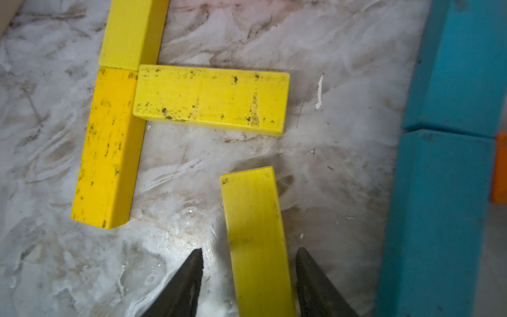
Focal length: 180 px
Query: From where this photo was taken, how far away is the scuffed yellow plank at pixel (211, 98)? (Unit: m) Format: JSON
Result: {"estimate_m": 0.098}
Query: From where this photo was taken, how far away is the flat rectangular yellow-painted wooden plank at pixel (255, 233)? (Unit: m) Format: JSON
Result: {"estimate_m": 0.087}
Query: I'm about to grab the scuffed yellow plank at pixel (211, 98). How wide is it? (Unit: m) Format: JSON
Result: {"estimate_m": 0.031}
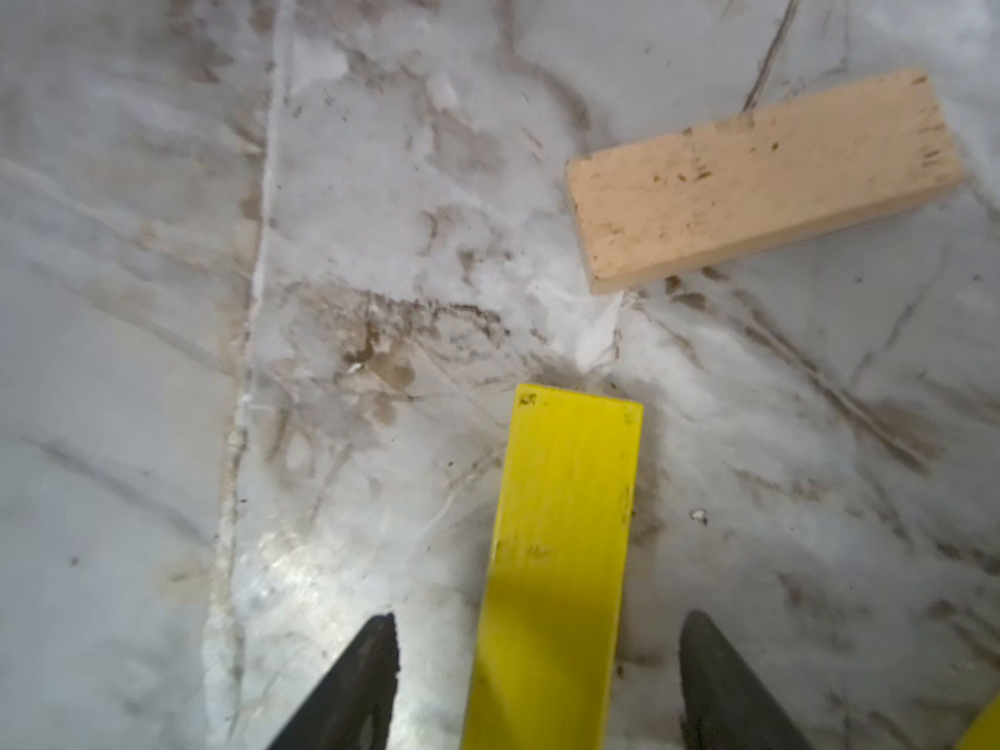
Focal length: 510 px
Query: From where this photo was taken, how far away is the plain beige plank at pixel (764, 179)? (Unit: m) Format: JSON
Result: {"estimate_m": 0.119}
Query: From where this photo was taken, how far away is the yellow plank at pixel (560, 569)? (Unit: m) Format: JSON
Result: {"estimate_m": 0.108}
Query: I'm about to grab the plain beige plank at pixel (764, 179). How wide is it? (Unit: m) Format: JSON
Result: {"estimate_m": 0.031}
